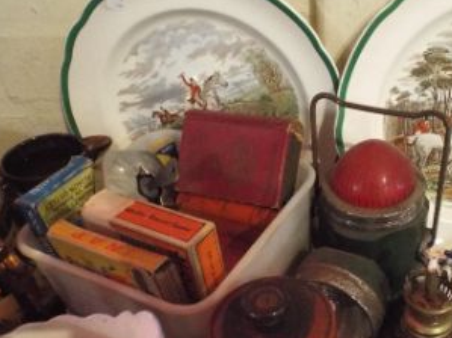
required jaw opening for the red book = 0.10 m
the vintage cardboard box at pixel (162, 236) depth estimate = 0.62 m
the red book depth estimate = 0.70 m
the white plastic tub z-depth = 0.64 m
